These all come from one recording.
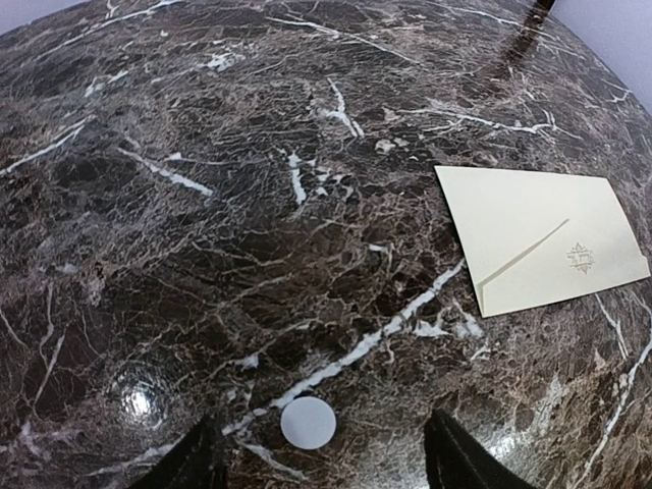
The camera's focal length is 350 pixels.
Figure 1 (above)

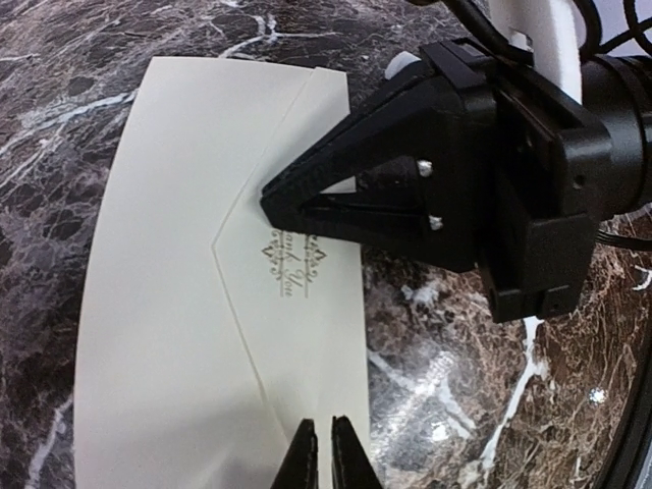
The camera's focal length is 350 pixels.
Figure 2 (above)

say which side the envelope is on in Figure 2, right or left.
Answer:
left
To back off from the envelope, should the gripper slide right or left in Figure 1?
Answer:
left
